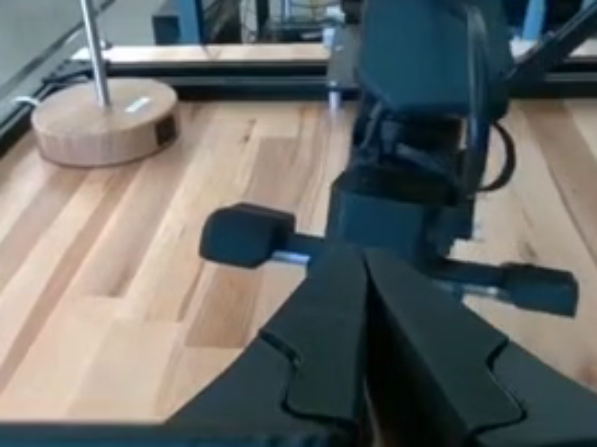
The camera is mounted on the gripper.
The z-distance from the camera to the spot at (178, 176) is 620 mm.
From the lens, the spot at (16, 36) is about 3808 mm away.
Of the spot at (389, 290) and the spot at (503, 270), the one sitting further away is the spot at (503, 270).
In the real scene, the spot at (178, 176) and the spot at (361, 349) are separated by 557 mm, point to point.
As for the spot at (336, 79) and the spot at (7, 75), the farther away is the spot at (7, 75).
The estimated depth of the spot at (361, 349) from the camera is 77 mm.
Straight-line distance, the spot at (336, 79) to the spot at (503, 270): 411 mm.
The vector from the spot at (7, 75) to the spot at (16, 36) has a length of 608 mm.
